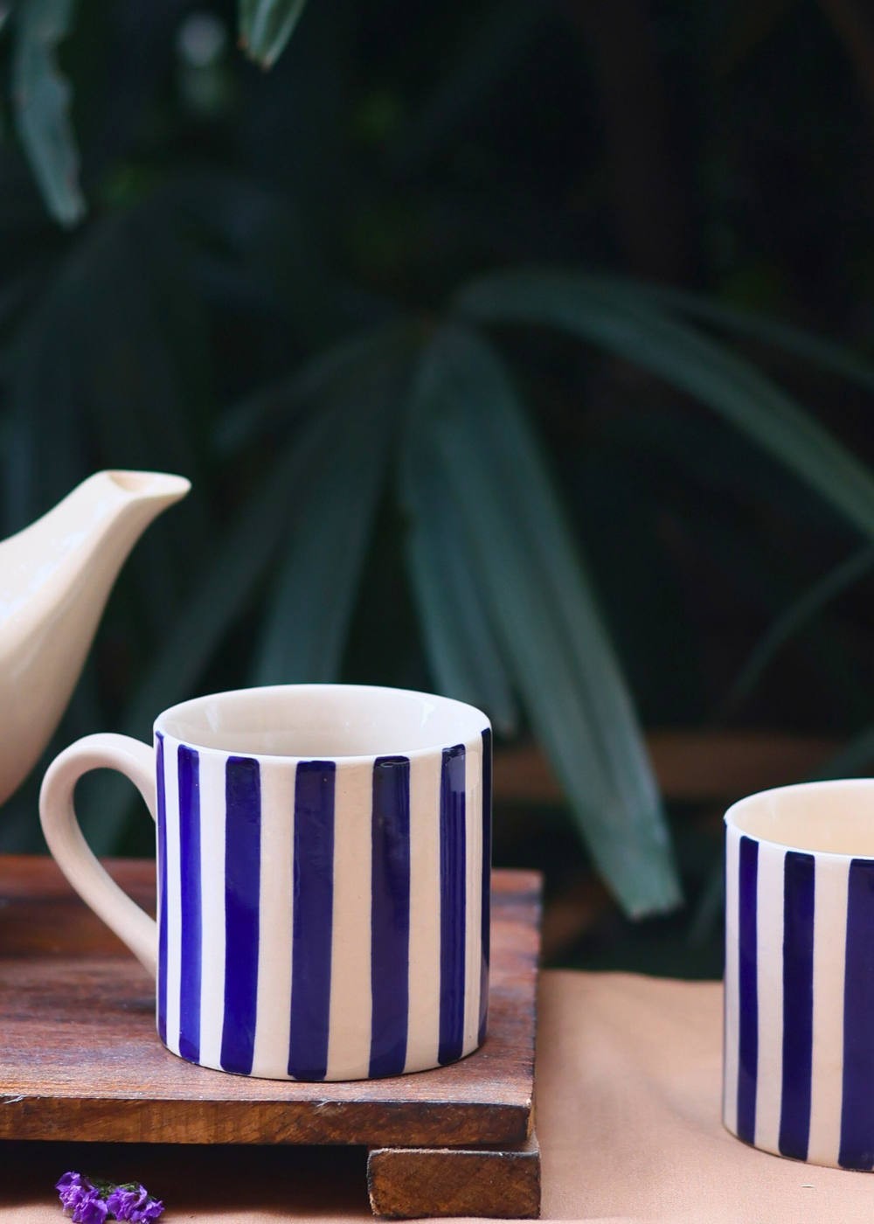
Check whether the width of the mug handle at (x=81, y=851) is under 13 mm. No
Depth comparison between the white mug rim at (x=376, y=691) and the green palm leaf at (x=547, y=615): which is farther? The green palm leaf
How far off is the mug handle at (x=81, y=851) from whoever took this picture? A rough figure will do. 544 mm
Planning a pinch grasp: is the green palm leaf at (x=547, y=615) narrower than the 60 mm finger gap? Yes
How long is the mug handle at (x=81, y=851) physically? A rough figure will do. 63 mm
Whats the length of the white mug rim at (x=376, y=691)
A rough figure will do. 85 mm
